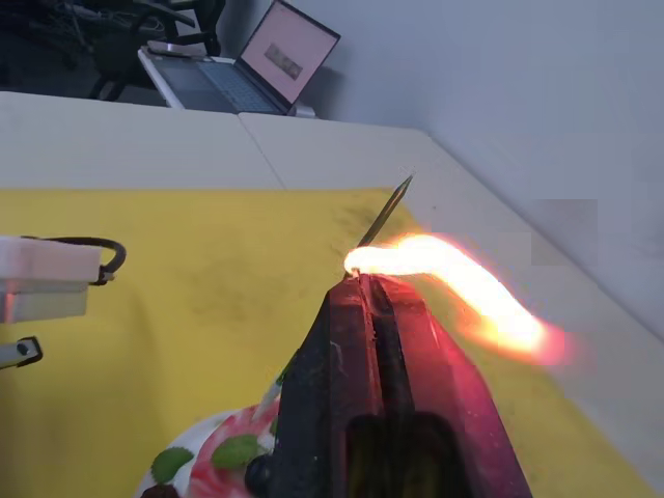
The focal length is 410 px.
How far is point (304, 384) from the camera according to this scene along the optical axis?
0.207ft

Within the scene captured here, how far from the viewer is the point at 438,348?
0.07 m

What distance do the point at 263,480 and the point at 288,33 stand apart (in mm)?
1059

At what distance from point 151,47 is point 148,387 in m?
1.04

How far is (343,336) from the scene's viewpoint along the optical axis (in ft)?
0.23

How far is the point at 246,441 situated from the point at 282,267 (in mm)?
206

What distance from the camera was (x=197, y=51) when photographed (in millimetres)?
1098

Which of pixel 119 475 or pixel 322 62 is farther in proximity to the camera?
pixel 322 62

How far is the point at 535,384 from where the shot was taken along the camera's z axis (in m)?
0.35

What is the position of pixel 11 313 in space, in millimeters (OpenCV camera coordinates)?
(-106, 22, 132)

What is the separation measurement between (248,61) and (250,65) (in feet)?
0.06

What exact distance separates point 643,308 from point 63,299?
2.144 ft

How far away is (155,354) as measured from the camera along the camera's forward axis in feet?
0.84

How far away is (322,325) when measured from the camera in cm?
7.4

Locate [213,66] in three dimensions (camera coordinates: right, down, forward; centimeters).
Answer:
(-31.2, -47.5, 105.8)

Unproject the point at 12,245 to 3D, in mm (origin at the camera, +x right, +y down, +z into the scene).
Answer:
(-101, -1, 127)

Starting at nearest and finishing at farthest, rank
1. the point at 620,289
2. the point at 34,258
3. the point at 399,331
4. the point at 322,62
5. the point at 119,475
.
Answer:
the point at 399,331 → the point at 34,258 → the point at 119,475 → the point at 620,289 → the point at 322,62

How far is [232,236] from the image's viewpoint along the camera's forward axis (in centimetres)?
36.7

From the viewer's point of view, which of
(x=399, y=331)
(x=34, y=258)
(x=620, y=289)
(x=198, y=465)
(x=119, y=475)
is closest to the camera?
(x=399, y=331)

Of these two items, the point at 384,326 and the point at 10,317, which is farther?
the point at 10,317

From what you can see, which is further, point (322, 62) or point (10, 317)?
point (322, 62)

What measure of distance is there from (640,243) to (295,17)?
892 millimetres

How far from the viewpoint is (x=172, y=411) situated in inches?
9.15
